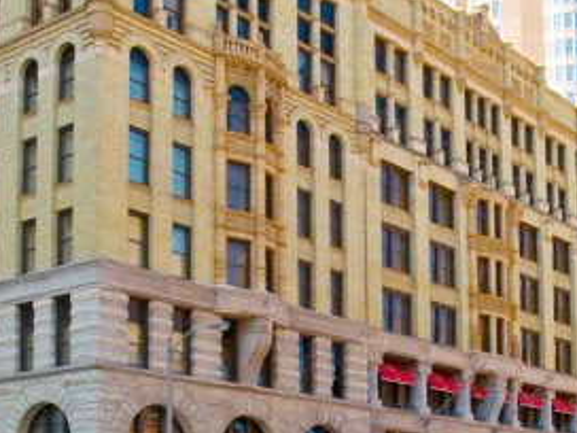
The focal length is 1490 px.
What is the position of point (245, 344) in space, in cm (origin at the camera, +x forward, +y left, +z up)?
(6148, 179, -527)

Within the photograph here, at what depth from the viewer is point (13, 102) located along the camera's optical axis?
59.8 meters

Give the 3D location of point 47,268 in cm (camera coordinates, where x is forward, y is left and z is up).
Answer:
(5645, 910, -196)

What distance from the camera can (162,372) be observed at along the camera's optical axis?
185 ft

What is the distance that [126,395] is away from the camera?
5493 cm

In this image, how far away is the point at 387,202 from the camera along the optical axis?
75.0 meters

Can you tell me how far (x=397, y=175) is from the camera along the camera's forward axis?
76.1 metres

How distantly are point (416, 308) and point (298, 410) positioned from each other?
524 inches

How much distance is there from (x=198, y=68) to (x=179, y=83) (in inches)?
43.3

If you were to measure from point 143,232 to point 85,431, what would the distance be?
8.21 metres

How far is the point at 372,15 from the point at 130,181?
72.4 feet

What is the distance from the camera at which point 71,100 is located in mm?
57442

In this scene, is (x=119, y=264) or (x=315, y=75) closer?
(x=119, y=264)

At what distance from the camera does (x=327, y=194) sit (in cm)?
6887

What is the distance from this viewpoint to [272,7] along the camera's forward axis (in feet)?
219

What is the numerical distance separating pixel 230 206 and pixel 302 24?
11644 mm

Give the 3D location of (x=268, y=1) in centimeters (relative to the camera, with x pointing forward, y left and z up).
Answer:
(6665, 91, 968)

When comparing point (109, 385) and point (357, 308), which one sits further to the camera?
point (357, 308)

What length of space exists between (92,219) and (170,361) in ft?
21.0

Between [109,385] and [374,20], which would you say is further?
[374,20]

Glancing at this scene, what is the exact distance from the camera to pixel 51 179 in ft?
187
